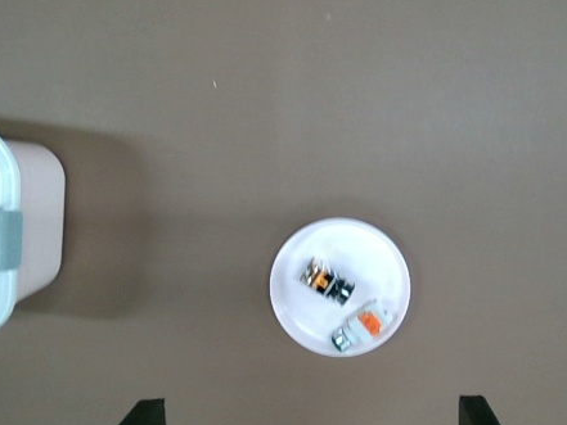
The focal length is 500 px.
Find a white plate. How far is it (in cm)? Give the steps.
Location: (351, 245)
Edges: (270, 287), (410, 287)
Span in pixels = 410 - 270 = 140 px
True span ≈ 18.5 cm
Distance = focal length · true span / span in pixels = 500 · 18.5 / 140 = 66.1 cm
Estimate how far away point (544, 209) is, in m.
0.648
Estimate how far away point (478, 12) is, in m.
0.618
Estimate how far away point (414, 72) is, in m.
0.630
